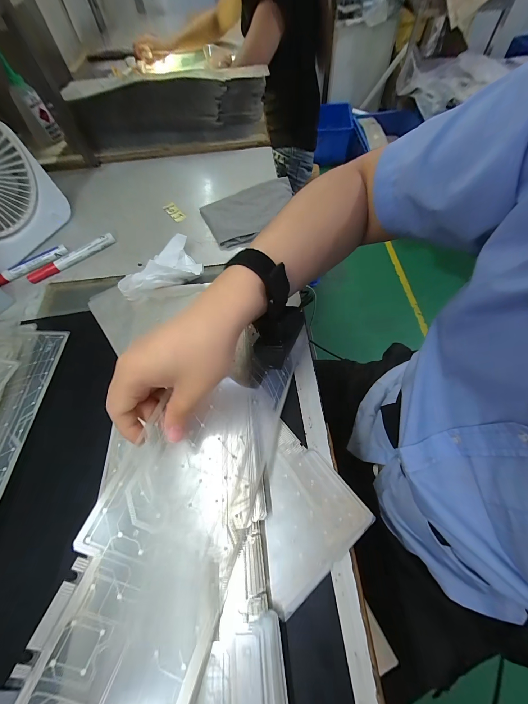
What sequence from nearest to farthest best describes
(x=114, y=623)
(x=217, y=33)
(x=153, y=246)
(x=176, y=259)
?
(x=114, y=623), (x=176, y=259), (x=153, y=246), (x=217, y=33)

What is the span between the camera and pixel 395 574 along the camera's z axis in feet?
1.252

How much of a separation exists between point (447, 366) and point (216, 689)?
341mm

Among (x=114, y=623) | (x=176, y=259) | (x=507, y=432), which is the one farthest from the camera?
(x=176, y=259)

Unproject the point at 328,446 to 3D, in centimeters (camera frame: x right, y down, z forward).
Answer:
(6.6, 9.7, 27.3)

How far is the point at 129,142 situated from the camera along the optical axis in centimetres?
61.0

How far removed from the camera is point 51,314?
38.9cm

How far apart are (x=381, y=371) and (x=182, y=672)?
1.695 ft

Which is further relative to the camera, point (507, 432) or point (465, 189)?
point (507, 432)

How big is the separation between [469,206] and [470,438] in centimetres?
22.1

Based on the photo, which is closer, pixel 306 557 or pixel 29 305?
pixel 306 557

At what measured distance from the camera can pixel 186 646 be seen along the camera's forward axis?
0.577ft

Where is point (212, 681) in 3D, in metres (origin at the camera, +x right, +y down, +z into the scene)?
(-0.036, 0.227, 0.183)

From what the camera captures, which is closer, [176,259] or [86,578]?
[86,578]

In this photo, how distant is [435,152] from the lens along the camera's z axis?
8.75 inches

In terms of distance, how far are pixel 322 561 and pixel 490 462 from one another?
182 millimetres

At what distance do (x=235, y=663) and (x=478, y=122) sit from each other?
43.7 centimetres

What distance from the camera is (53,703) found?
156mm

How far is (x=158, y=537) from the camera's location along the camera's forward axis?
195 millimetres

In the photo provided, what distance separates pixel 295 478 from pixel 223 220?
0.413 m

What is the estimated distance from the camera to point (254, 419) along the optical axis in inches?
10.54

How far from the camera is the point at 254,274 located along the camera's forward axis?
0.210m

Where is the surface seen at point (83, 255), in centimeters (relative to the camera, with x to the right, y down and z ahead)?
(-29.7, -15.9, 43.7)
